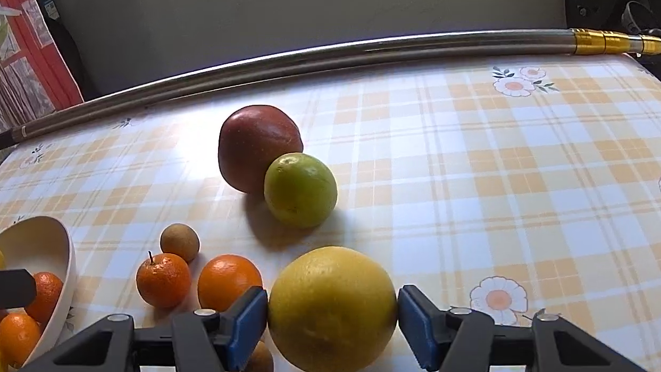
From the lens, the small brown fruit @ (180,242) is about twenty-four centimetres away.
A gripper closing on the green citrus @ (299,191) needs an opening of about five centimetres.
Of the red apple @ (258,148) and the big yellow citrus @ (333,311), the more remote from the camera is the red apple.
